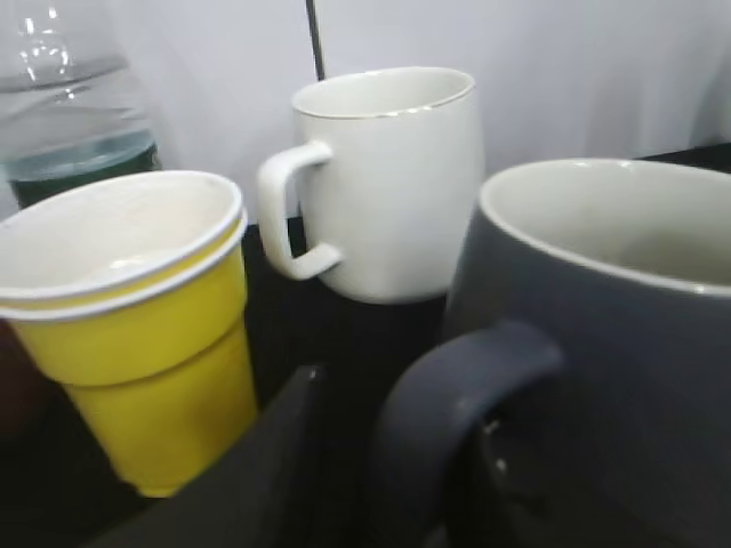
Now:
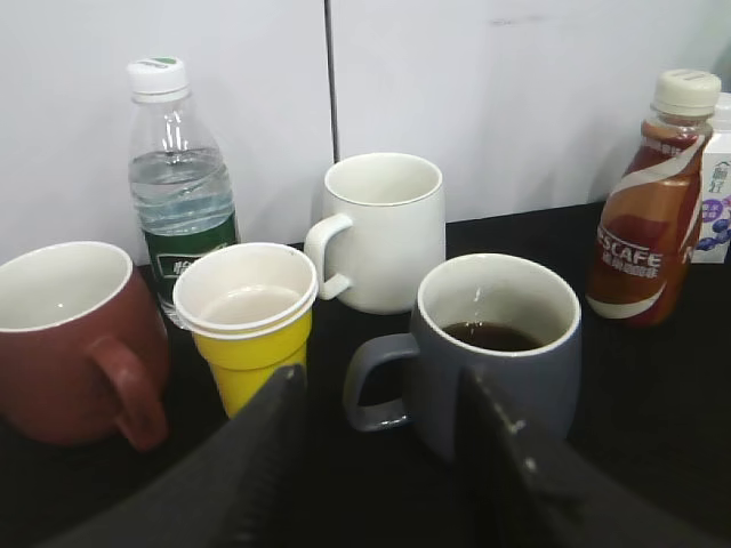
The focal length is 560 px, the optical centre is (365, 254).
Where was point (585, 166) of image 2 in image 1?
[684, 93]
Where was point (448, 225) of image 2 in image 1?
hidden
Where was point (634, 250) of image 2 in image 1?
out of view
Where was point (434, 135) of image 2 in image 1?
[463, 52]
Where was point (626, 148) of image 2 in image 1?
out of view
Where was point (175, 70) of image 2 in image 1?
out of view
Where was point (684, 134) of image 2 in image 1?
out of view
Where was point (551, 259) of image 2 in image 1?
hidden
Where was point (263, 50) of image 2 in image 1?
out of view
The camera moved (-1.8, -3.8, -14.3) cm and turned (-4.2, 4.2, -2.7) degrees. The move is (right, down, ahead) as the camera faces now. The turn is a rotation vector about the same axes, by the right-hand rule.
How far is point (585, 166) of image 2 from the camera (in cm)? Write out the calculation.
Match in image 1: (684, 93)
Lens distortion: small
Corrected for the turn = (684, 93) rotated by (4.2, -4.2, 2.7) degrees = (646, 69)
Shift in y = 69 - 166 = -97 px
Pixels from centre = 69 - 254 = -185 px
Depth = (focal length * move down - pixels from centre * move ahead) / shift = (560 * (-3.8) - (-185) * (-14.3)) / (-97) = (-2128 - 2645.5) / (-97) = -4773.5 / (-97) = 49.2 cm
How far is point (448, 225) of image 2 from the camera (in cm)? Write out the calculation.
Match in image 1: hidden, so can't triangulate
Estimated depth: about 49.3 cm
